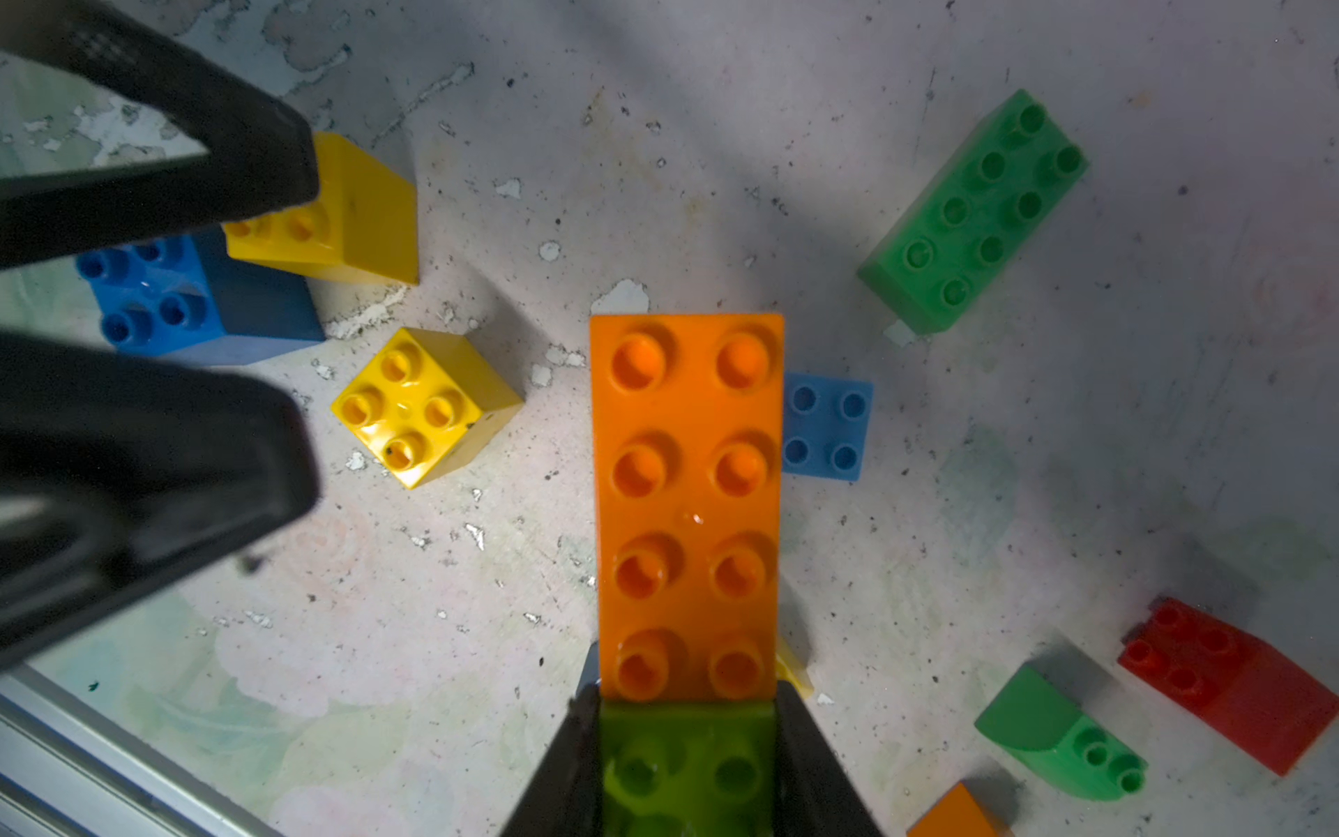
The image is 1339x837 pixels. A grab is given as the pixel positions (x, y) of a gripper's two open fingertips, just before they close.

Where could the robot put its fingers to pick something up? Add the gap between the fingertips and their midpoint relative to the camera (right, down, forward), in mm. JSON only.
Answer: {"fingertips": [[1021, 790], [1094, 674]], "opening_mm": 52, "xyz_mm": [148, 109, 183]}

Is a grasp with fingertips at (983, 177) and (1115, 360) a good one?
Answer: No

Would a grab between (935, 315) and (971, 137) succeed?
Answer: No

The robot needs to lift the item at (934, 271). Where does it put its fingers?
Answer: [[895, 169], [1009, 285]]

